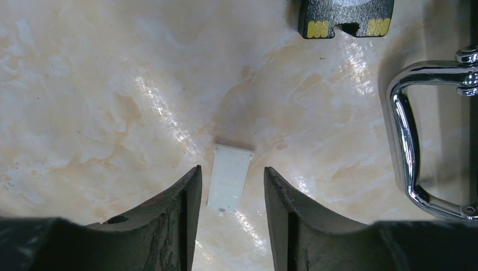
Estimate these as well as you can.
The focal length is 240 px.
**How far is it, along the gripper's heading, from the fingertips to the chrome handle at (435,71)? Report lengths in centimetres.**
0.9

